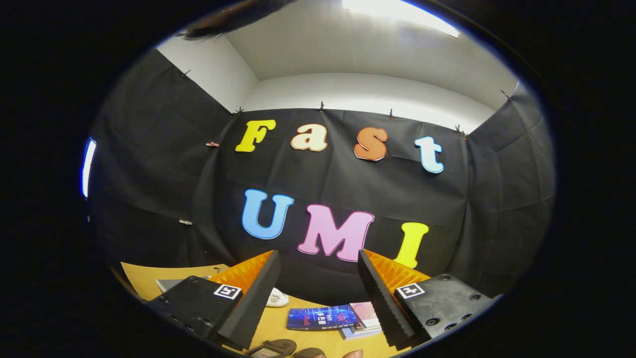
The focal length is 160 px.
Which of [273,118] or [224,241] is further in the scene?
[273,118]

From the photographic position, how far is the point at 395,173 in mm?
889

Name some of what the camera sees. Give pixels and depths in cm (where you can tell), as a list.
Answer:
- dark blue book (320, 317)
- white shoe (277, 298): 51.0 cm

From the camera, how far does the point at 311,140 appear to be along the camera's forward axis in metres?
1.058

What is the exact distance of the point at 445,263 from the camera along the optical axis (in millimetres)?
652

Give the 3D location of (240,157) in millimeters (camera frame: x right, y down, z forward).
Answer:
(-626, -247, 1127)

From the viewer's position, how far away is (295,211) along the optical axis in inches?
35.64

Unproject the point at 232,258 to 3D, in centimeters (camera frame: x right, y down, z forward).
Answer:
(-61.3, 57.2, 88.9)

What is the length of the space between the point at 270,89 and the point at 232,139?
1184mm

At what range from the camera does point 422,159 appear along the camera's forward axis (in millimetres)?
882

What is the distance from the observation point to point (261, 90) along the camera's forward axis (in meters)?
1.821

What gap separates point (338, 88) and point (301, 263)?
1.916m

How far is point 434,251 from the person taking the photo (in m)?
0.699

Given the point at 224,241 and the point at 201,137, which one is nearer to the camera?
the point at 224,241

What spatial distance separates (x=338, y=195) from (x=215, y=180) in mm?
967

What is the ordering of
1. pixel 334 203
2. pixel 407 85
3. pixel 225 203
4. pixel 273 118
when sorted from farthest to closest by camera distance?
pixel 407 85 → pixel 273 118 → pixel 225 203 → pixel 334 203

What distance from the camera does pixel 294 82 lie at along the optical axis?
1728mm

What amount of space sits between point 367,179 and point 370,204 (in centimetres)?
16.5
